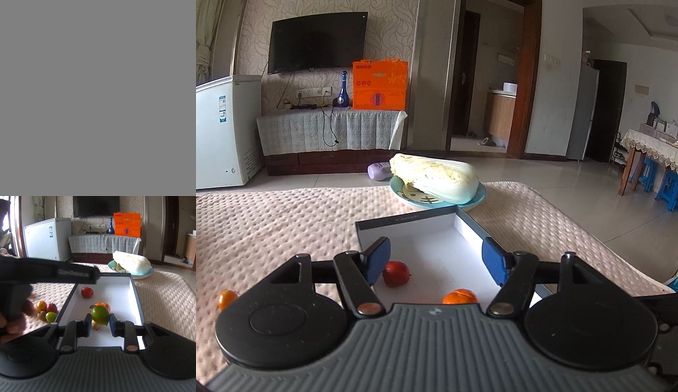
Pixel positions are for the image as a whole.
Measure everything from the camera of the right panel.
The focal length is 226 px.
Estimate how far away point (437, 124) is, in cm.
217.0
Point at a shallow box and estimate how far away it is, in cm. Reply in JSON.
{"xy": [469, 235], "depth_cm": 35.9}
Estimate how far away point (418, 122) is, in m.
2.100
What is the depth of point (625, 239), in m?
1.271
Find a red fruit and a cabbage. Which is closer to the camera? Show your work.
Red fruit: at (395, 273), depth ≈ 25.0 cm
Cabbage: at (437, 176), depth ≈ 44.4 cm
Comparison: 25.0 < 44.4
Closer to the camera: red fruit
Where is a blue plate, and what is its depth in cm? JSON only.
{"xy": [470, 203], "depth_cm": 44.6}
